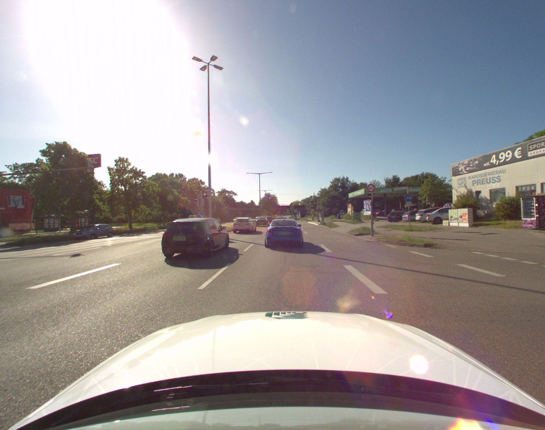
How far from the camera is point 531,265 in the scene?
23.0 feet

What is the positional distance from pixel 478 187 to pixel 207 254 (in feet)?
91.4

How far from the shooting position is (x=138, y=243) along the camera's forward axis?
17446mm

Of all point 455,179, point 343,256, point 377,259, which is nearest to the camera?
point 377,259

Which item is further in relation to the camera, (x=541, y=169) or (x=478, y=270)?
(x=541, y=169)

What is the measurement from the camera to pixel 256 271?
24.3 feet

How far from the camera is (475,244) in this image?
1145 centimetres

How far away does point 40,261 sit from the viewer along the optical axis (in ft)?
33.6

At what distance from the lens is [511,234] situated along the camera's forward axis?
13974 mm

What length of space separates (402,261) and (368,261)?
3.69 ft

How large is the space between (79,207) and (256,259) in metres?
32.0

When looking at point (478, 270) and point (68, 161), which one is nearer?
point (478, 270)

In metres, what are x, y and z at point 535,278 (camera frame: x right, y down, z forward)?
(6.08, 1.46, 5.70)

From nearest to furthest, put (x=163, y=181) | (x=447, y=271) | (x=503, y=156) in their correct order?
(x=447, y=271) < (x=503, y=156) < (x=163, y=181)

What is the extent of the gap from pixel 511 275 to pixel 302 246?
7490 millimetres

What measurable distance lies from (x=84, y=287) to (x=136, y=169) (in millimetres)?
44635

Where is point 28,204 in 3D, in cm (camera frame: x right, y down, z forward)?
(-3488, -152, 3823)

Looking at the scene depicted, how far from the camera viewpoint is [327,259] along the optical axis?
8850 mm

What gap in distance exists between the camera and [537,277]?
5767 mm

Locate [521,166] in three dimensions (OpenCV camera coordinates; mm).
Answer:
(20292, -3873, 20074)

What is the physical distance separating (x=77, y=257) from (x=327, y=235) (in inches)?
628

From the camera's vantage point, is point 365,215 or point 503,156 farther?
point 365,215

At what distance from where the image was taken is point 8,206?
121 ft
